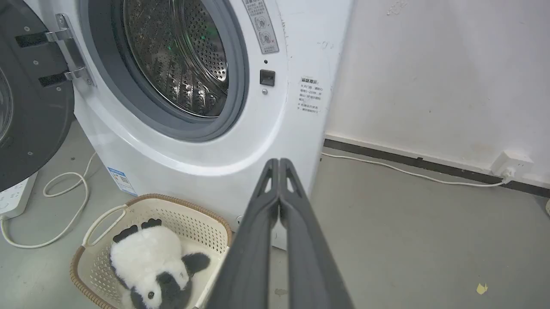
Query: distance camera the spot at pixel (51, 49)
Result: 383mm
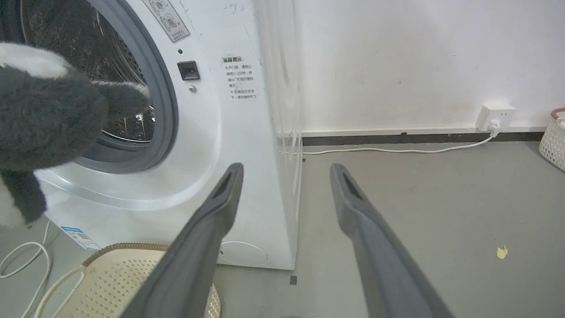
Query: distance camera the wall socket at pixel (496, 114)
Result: 742mm
